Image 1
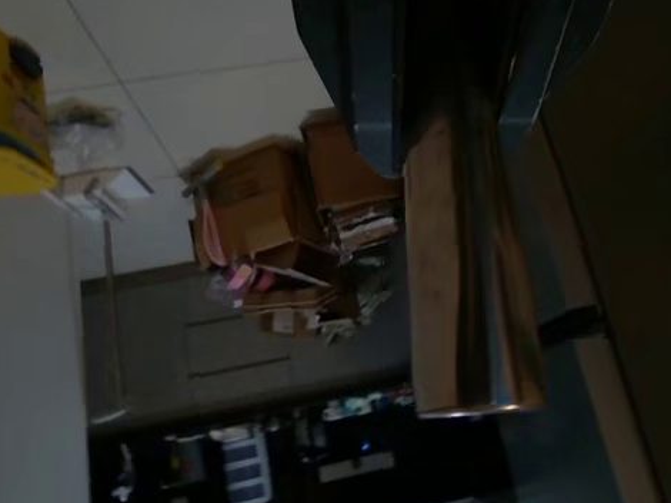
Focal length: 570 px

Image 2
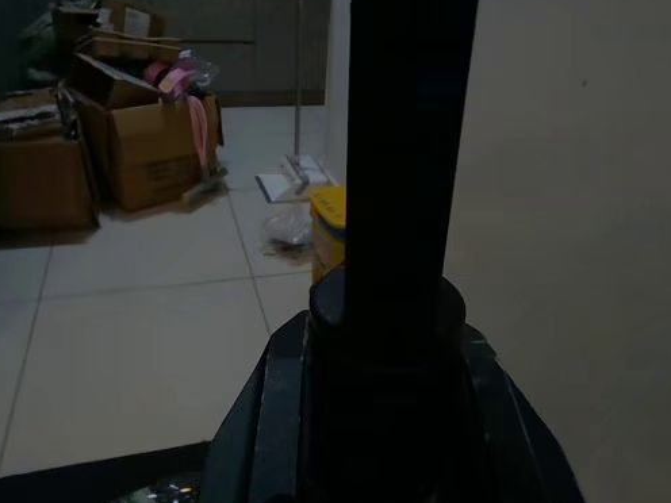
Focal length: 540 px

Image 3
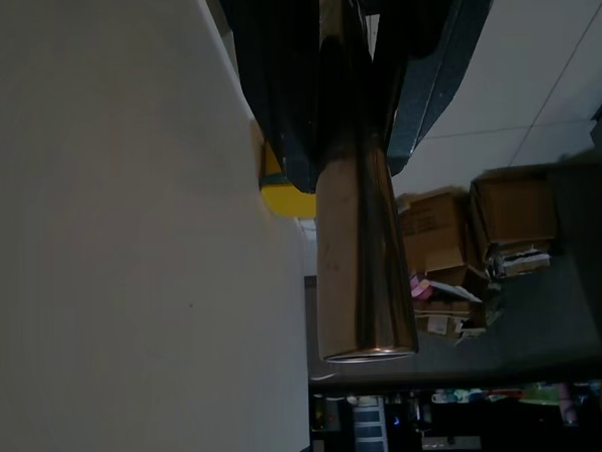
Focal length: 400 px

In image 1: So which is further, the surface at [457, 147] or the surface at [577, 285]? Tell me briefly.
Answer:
That would be the surface at [577, 285].
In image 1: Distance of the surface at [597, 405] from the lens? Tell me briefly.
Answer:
About 65.1 centimetres from the camera.
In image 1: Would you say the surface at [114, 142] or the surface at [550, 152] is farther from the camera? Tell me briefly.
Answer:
The surface at [114, 142], I'd say.
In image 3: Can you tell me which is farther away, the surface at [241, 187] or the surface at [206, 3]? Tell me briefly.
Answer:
The surface at [241, 187] sits farther back.
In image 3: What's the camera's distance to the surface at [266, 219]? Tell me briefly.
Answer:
Around 104.1 centimetres.
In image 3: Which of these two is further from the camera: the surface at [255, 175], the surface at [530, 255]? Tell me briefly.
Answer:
My answer is the surface at [530, 255].
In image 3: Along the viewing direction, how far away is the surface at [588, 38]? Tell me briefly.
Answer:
The depth is 89.0 centimetres.
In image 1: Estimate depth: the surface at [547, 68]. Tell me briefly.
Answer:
Approximately 7.2 centimetres.
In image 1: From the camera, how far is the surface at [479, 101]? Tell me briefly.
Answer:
7.4 centimetres, roughly.
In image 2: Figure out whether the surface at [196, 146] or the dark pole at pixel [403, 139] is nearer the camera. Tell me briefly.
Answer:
Closer: the dark pole at pixel [403, 139]
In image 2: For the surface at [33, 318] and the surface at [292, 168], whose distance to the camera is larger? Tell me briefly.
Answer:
I think the surface at [292, 168].
